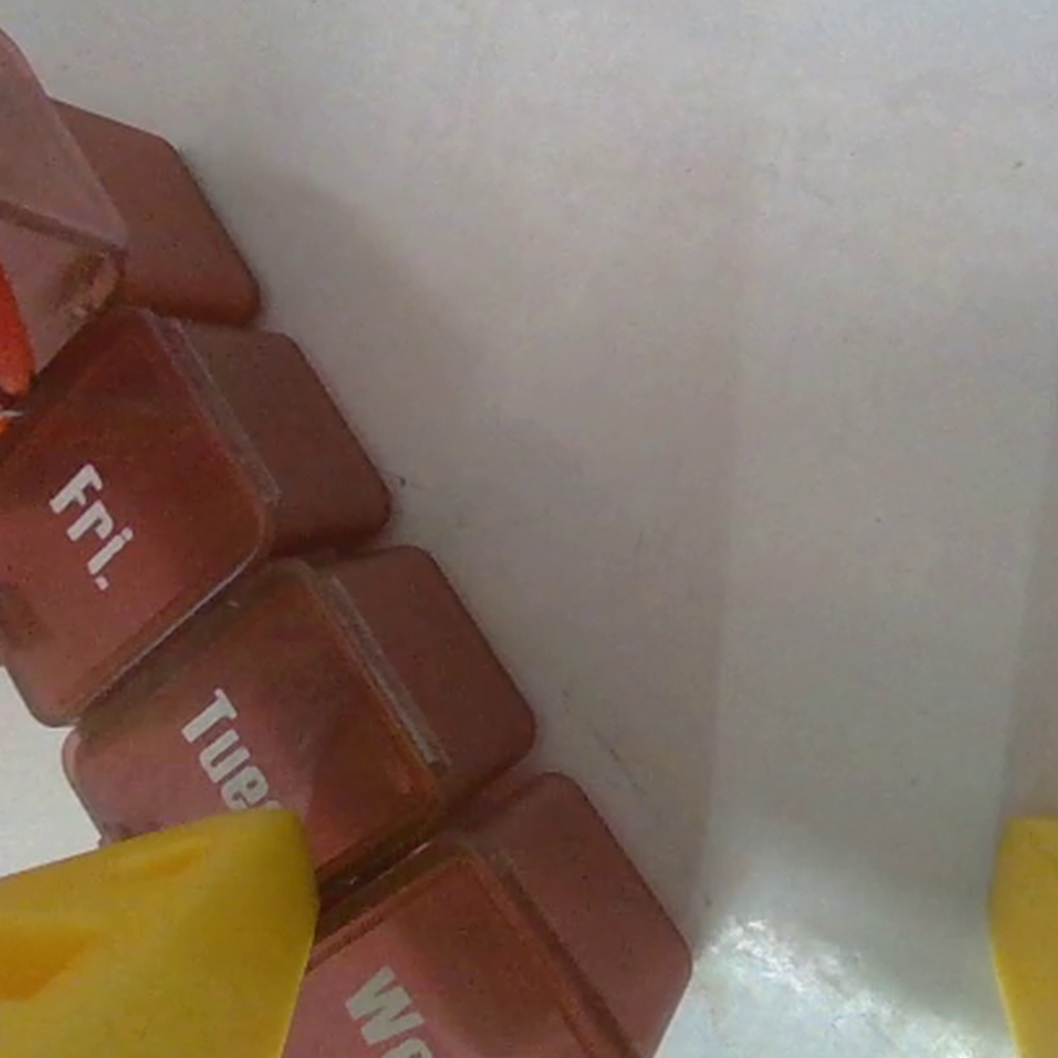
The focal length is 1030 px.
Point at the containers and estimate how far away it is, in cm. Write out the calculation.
Pixel: (201, 656)
Opposite edges: (205, 610), (378, 854)
Span in pixels = sqrt((378 - 205)^2 + (854 - 610)^2) = 299 px
Actual span: about 2.7 cm
Depth = focal length * actual span / span in pixels = 1030 * 2.7 / 299 = 9.3 cm
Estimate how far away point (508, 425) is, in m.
0.107
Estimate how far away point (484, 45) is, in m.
0.104
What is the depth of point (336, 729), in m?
0.090
